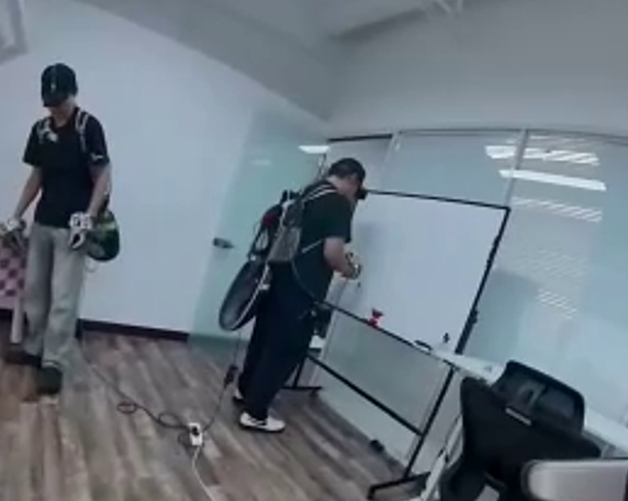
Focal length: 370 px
### In this image, which is closer: pixel (125, 188) or pixel (251, 188)?
(a) pixel (251, 188)
(b) pixel (125, 188)
b

### Find the distance between pixel (205, 400) and the camera.
(a) 3.92 m
(b) 6.77 m
(c) 2.27 m
c

### need distance pixel (232, 414) to pixel (453, 62)
(a) 4.55 m
(b) 6.72 m
(c) 3.08 m
c

